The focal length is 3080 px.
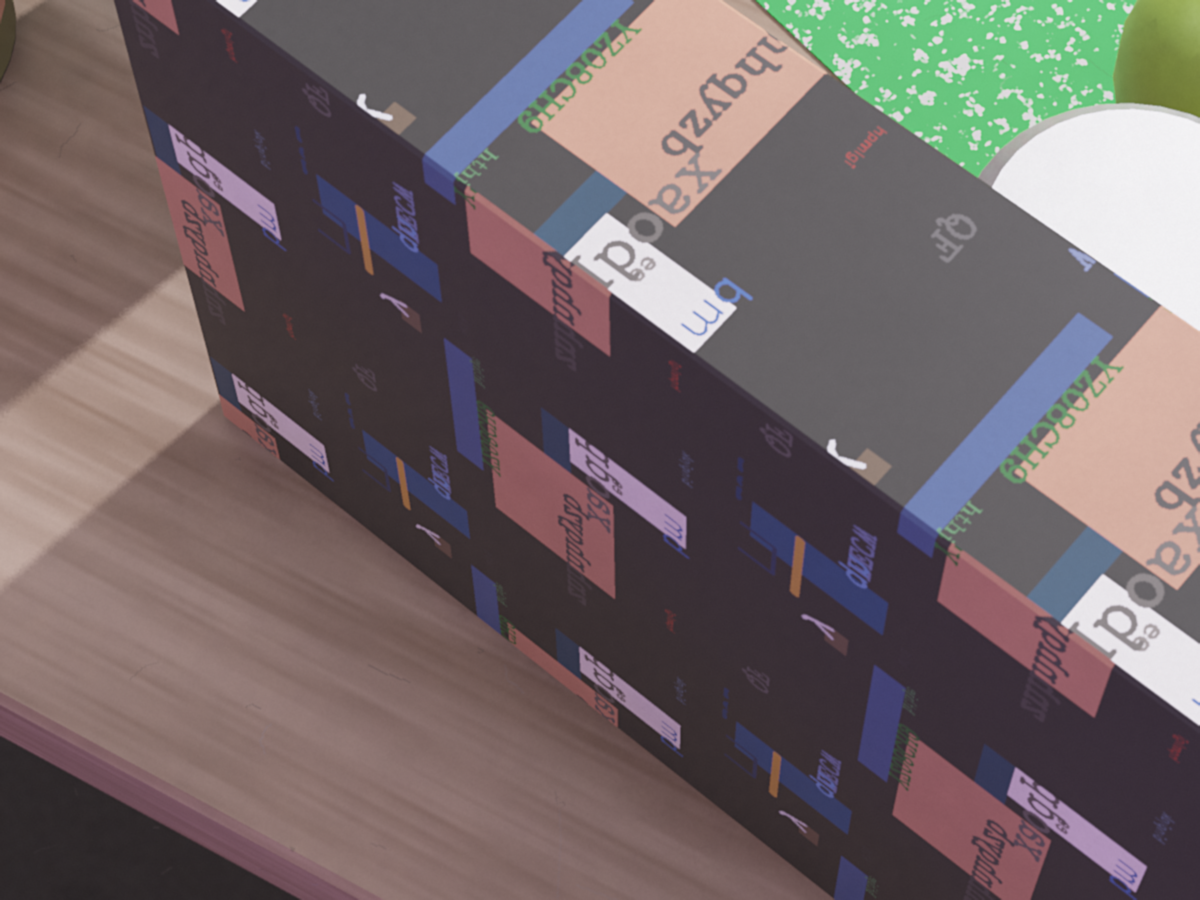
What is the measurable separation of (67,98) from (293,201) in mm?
191

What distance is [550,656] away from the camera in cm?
65.7

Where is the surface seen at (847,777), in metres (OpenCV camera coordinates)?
(0.047, 0.062, 0.582)

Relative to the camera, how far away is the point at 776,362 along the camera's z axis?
0.487 metres

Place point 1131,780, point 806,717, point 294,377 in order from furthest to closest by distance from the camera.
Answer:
point 294,377, point 806,717, point 1131,780

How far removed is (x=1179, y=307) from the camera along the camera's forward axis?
56.7cm

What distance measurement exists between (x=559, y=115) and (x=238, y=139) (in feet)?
0.255

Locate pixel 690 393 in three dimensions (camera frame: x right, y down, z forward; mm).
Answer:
(15, -9, 499)

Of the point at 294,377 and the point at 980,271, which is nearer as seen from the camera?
the point at 980,271

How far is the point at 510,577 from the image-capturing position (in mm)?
636

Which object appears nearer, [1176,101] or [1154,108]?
[1154,108]

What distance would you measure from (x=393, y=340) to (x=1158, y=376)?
0.159 meters

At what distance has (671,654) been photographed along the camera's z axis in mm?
601

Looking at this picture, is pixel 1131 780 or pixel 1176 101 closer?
pixel 1131 780

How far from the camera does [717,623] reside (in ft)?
1.868

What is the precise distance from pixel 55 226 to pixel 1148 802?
33.2 centimetres

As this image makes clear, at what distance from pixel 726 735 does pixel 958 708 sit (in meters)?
0.103

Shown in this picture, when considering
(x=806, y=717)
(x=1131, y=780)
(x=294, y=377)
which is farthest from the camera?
(x=294, y=377)

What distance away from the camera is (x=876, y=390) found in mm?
484

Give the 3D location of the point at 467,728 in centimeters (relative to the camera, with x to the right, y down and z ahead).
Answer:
(-2.8, 6.0, 66.2)

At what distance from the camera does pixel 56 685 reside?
668 millimetres

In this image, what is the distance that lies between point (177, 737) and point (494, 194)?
20.5 centimetres

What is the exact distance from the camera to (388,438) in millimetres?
625
